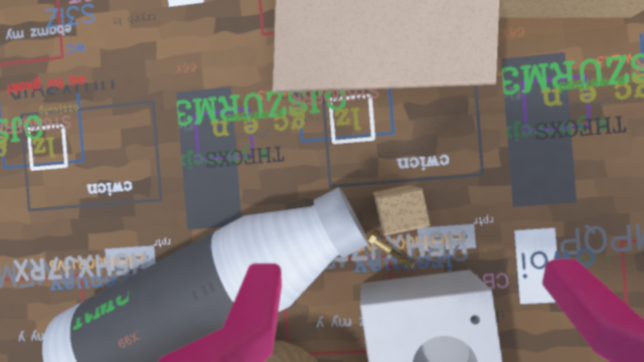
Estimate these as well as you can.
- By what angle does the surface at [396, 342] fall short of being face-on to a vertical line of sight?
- 0°.
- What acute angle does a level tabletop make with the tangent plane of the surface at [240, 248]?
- 28°.
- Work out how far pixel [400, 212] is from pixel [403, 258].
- 2.4 inches.
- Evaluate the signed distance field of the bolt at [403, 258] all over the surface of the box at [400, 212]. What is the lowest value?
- 0.2 inches.
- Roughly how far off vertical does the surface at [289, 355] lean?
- 0°.
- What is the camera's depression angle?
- 84°.
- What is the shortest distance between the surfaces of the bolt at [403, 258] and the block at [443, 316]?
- 0.2 inches.
